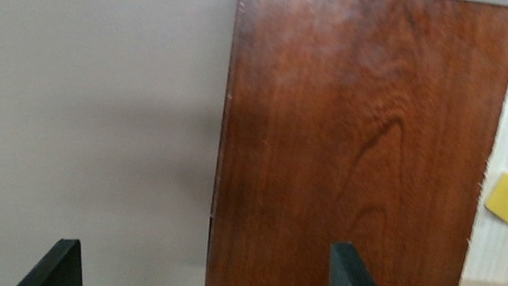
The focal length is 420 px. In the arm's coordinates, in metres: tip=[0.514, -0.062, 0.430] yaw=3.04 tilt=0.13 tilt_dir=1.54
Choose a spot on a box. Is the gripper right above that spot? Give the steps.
Box: at (359, 154)
Going straight down, the gripper lands at: (222, 71)
Gap right in the picture ~ 0.132 m
Gap up in the picture ~ -0.048 m
Picture right, in the arm's axes = (cos(yaw), sin(yaw)) = (cos(3.04), sin(3.04)) = (-0.995, 0.101)
Picture up, in the arm's axes = (-sin(yaw), cos(yaw)) = (-0.101, -0.995)
Move = gap right * picture right + gap up * picture up = 0.132 * (-0.995, 0.101) + (-0.048) * (-0.101, -0.995) = (-0.126, 0.061) m
New position = tip + move = (0.514, -0.062) + (-0.126, 0.061) = (0.388, -0.001) m
Distance to move = sqrt((-0.126)**2 + 0.061**2) = 0.140 m
Lined up (within 0.02 m)? 0.140 >= 0.02, so no
